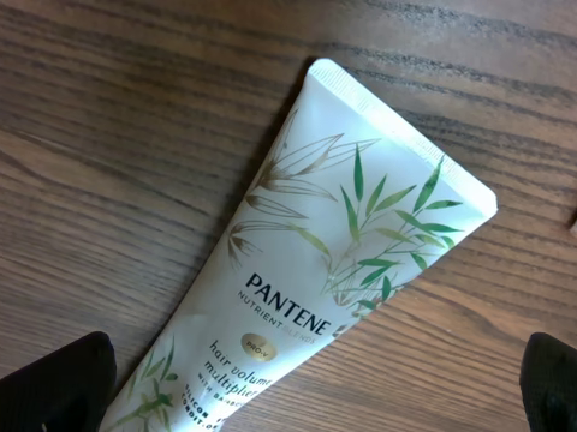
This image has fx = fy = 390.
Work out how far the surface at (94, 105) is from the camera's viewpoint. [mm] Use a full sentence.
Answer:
The surface at (94, 105) has a depth from the camera of 135 millimeters.
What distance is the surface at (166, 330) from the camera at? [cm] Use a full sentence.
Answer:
The range from the camera to the surface at (166, 330) is 16.3 centimeters.
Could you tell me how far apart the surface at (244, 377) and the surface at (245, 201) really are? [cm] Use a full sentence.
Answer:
The distance of the surface at (244, 377) from the surface at (245, 201) is about 5.9 centimeters.
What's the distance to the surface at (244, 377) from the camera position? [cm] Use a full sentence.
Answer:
From the lens, the surface at (244, 377) is about 13.1 centimeters away.
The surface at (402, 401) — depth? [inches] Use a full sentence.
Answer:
The depth of the surface at (402, 401) is 7.8 inches.
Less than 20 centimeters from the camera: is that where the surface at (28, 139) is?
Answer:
Yep
